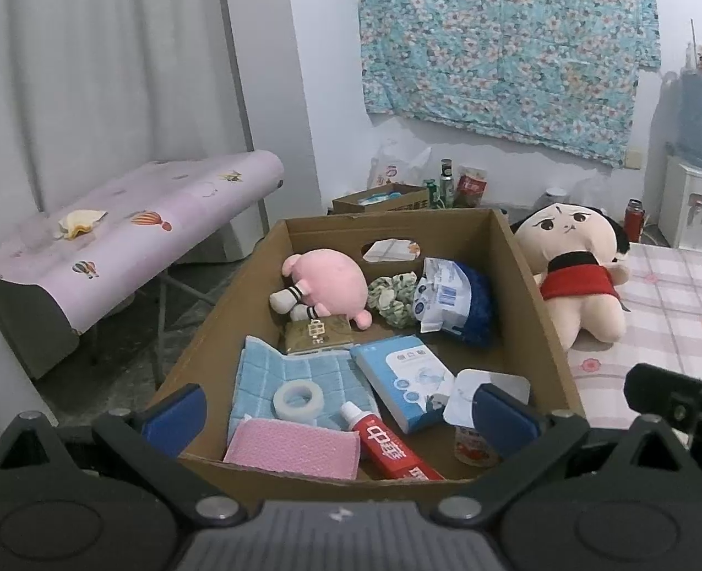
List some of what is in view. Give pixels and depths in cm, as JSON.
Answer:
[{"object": "pink plush", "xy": [330, 285], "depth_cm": 48.9}, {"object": "green scrunchie", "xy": [391, 295], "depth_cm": 49.8}, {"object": "cardboard box", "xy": [528, 301], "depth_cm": 33.8}, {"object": "blue cloth", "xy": [291, 373], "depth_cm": 41.9}, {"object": "lilac-covered bench", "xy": [126, 241], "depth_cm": 73.2}, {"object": "pink sponge", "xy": [297, 447], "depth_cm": 31.1}]

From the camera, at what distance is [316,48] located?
54.99 inches

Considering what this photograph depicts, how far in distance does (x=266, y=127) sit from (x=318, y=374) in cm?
135.1

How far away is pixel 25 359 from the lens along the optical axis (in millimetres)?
984

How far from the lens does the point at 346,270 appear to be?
505 millimetres

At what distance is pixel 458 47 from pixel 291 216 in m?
1.071

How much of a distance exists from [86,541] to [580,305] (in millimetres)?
459

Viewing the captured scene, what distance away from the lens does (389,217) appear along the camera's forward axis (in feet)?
1.788

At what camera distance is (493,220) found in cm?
50.1

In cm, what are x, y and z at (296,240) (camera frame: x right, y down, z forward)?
(-7.4, -6.2, 55.5)

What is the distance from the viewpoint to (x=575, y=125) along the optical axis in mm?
1532

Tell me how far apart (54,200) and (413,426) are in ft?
4.200

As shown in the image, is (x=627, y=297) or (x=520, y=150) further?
(x=520, y=150)

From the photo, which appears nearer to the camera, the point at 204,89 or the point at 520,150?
the point at 204,89

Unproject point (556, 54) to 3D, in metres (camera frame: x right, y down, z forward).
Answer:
(0.896, -0.998, 1.404)

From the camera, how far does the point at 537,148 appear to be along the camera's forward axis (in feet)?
5.519

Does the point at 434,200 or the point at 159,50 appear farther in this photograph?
the point at 434,200

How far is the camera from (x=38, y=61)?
2.664 ft
